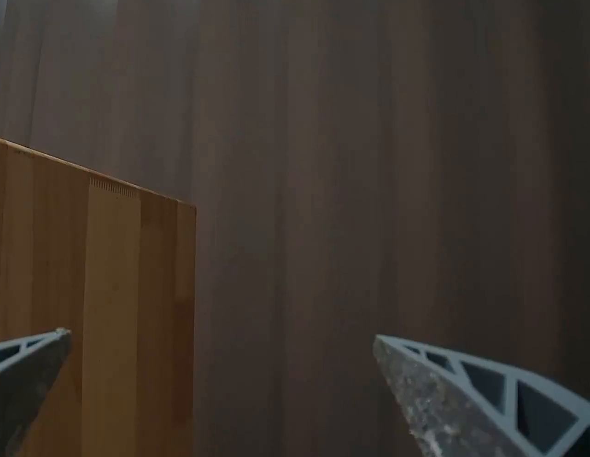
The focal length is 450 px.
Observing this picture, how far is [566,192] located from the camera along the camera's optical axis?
0.874m

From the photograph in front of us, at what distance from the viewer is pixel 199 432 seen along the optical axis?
93.9 centimetres

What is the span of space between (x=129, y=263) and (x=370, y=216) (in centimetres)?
68.9

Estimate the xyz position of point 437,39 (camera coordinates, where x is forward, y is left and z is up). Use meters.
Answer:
(0.952, -0.309, 0.399)

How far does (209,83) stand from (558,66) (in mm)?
761

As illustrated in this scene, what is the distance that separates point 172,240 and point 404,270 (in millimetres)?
621

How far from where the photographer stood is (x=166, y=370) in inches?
14.62

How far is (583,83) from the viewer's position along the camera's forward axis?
0.896 meters

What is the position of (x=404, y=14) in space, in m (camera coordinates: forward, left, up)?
(0.960, -0.244, 0.462)

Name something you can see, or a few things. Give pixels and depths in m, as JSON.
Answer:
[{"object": "light-wood cabinet", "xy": [64, 263], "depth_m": 0.240}]

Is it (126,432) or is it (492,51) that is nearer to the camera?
(126,432)

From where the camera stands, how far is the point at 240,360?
0.949 metres

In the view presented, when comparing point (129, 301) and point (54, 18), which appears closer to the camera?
point (129, 301)

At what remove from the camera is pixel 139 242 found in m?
0.328

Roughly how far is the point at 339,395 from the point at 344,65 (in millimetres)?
700

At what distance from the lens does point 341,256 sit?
37.10 inches

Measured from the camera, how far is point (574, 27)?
2.996 feet

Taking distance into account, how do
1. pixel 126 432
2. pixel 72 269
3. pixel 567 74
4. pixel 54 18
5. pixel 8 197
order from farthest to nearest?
pixel 54 18, pixel 567 74, pixel 126 432, pixel 72 269, pixel 8 197
